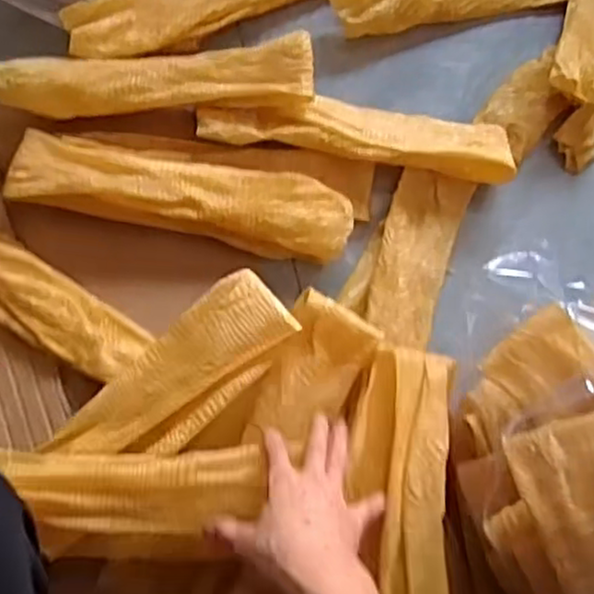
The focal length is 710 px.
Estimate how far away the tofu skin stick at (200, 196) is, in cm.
72.0
